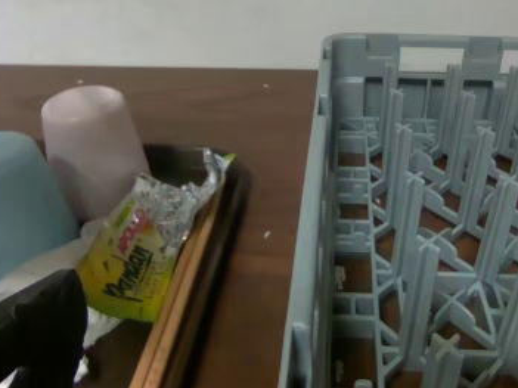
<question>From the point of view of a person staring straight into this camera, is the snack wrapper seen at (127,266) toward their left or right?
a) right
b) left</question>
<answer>a) right</answer>
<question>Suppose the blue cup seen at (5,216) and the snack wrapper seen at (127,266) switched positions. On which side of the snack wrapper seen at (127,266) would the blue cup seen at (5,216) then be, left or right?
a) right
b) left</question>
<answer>a) right</answer>
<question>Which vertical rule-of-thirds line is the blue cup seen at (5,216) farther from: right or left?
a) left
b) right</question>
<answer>b) right</answer>
